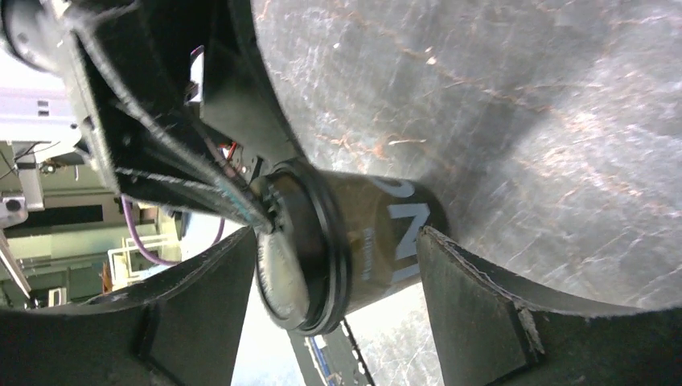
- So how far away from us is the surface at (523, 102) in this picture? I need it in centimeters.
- 17.0 cm.
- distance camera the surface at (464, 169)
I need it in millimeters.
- 201 mm.
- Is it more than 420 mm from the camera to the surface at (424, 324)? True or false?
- False.
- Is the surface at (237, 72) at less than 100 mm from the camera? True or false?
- False.
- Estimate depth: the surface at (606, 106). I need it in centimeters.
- 14.3 cm.
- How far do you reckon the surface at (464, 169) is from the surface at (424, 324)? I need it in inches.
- 4.3 in.
